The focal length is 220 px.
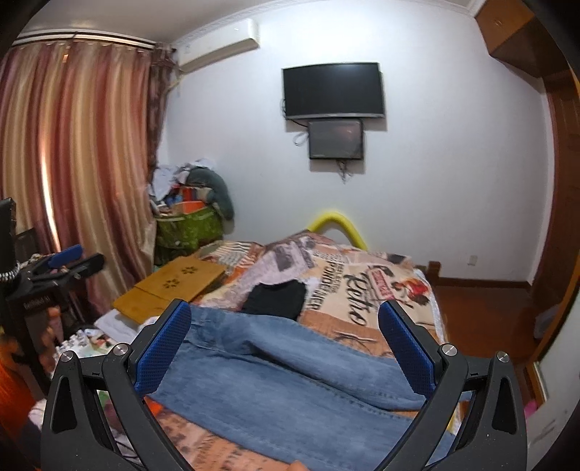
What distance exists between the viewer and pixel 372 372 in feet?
1.193

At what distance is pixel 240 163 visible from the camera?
1827 millimetres

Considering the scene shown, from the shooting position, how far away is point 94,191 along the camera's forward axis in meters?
1.232

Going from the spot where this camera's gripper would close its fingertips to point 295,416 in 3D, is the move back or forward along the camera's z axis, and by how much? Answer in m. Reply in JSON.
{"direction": "forward", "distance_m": 0.152}

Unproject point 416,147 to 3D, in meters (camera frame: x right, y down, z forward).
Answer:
(0.949, -0.670, 1.289)

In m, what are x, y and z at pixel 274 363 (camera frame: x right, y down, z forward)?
(-0.018, 0.248, 0.406)

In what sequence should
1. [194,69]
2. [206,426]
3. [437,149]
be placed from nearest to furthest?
1. [206,426]
2. [437,149]
3. [194,69]

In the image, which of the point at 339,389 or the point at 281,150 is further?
the point at 281,150

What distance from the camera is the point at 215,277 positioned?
98.3 centimetres

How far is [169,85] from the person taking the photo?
1.717 metres

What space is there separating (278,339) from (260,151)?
1.600 metres

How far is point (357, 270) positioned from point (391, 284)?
158 mm

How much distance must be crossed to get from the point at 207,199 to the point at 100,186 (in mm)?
952

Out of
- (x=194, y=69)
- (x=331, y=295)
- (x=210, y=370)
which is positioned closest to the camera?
(x=210, y=370)

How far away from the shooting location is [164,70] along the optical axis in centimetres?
156.1

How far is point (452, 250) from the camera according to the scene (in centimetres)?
142.5

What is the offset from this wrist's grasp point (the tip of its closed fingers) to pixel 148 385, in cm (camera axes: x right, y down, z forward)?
(-5.6, 2.2, -6.5)

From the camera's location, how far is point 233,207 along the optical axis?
6.559ft

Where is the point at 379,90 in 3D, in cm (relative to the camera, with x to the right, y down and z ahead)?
(66.1, -104.0, 118.2)

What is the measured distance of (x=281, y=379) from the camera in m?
0.368

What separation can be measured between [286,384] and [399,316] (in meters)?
0.345

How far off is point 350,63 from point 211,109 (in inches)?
50.18

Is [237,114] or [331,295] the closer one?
[331,295]

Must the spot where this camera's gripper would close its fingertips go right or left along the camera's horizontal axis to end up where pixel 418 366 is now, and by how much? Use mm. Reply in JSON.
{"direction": "right", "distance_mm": 56}

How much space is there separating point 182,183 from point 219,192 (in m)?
0.364

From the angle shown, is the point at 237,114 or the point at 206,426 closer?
the point at 206,426

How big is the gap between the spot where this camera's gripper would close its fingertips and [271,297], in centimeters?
61.2
